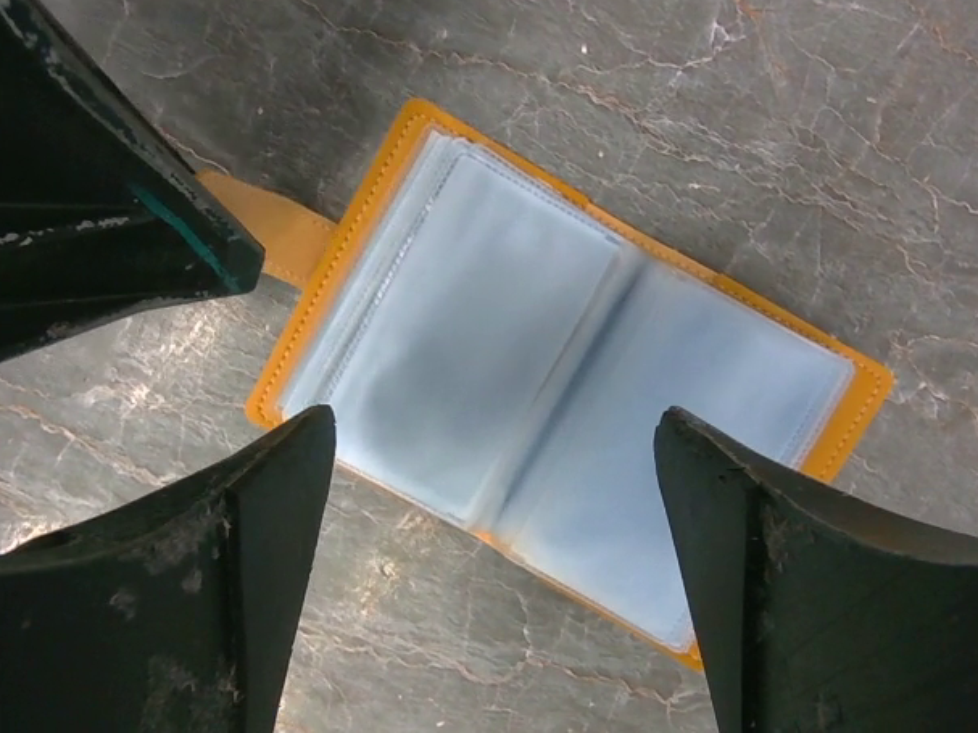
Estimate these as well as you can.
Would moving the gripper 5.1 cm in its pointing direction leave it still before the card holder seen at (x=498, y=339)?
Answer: no
